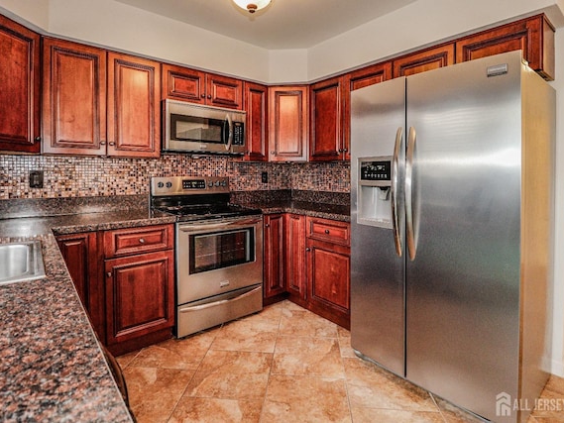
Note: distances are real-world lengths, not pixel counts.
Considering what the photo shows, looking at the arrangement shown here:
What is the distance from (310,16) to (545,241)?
220cm

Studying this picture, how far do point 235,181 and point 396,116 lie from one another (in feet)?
6.38

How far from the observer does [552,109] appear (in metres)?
1.98

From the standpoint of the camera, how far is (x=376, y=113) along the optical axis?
2.08 meters

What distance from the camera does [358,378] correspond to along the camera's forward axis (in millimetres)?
2117

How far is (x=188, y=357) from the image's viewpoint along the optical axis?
2.38m

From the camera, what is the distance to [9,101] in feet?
6.87

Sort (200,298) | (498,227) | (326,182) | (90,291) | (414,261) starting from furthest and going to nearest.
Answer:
(326,182) > (200,298) > (90,291) > (414,261) > (498,227)

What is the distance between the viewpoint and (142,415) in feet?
5.97

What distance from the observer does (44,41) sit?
2299mm

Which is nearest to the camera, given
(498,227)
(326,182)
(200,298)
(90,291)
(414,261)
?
(498,227)

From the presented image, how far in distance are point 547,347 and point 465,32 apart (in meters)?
1.90

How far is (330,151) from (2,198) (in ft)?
8.04

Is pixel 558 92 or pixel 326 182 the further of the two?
pixel 326 182

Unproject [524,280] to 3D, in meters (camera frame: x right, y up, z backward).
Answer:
(1.08, -0.31, -1.61)

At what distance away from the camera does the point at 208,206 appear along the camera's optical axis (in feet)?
10.4

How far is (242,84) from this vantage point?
3.25 meters

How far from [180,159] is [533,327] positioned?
275cm

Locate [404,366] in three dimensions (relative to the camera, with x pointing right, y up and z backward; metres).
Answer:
(0.69, -0.87, -2.02)

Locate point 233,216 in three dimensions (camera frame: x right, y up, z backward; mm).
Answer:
(-376, -38, -2798)

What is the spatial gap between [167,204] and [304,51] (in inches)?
74.9

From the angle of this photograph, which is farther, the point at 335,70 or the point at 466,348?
the point at 335,70

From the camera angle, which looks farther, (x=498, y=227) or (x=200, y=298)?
(x=200, y=298)
